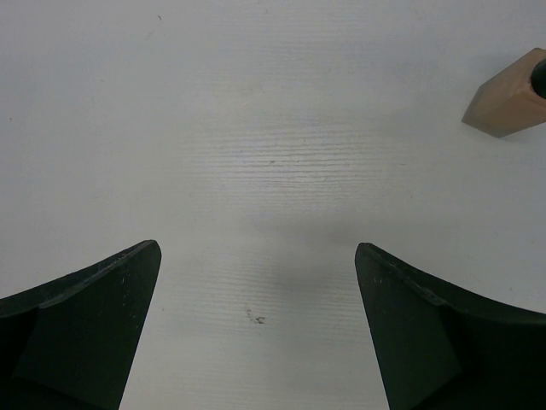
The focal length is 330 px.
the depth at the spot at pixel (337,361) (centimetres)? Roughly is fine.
27 centimeters
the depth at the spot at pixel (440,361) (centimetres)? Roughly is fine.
8 centimeters
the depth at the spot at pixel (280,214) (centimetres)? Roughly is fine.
27 centimeters
